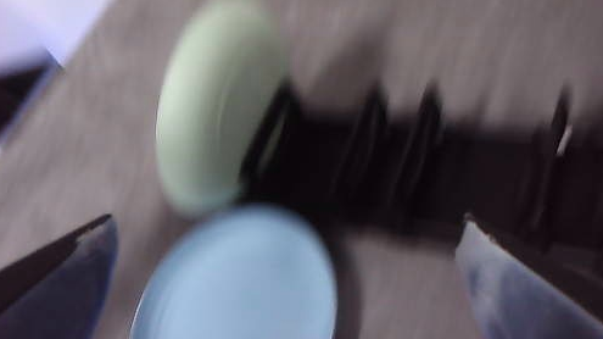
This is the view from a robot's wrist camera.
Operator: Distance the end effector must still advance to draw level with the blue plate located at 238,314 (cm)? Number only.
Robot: 27.6
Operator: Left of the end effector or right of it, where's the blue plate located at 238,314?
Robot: left
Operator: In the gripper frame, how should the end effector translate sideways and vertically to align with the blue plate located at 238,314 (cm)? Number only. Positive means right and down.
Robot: (-4.5, 26.0)
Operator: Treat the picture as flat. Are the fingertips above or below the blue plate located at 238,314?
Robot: above
